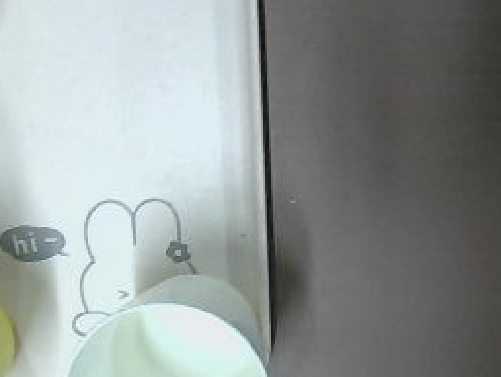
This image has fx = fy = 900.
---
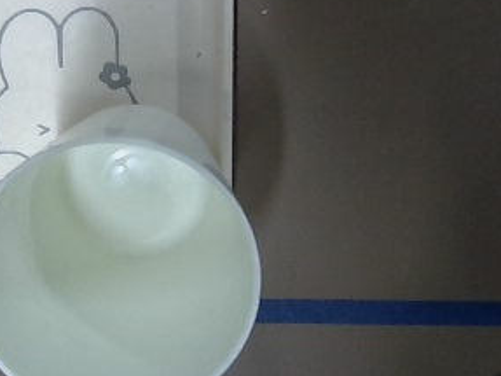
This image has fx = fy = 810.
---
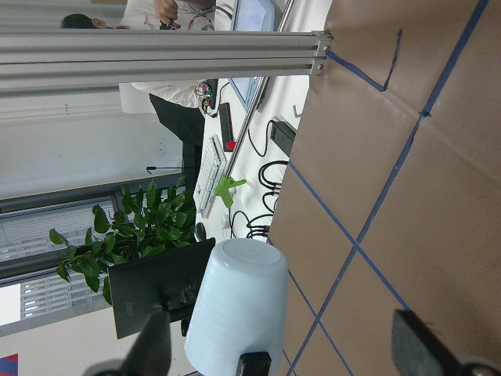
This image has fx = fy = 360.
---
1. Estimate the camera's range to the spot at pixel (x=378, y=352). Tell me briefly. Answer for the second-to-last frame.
Close to 31.8 centimetres.
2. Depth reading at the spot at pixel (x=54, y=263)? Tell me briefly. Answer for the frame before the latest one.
About 25.8 centimetres.
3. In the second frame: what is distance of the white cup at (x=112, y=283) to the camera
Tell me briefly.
It's roughly 26.9 centimetres from the lens.
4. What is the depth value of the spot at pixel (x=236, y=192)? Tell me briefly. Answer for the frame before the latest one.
Roughly 29.4 centimetres.
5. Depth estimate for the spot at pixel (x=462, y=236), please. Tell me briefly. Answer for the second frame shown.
Roughly 30.5 centimetres.
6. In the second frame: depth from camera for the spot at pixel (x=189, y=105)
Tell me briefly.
Depth: 28.0 centimetres.
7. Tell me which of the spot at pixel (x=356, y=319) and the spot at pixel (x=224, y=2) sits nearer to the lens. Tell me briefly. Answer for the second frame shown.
the spot at pixel (x=224, y=2)
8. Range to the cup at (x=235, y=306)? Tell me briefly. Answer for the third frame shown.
It's roughly 25.8 centimetres from the lens.
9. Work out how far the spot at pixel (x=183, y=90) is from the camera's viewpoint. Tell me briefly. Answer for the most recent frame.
Approximately 160.1 centimetres.
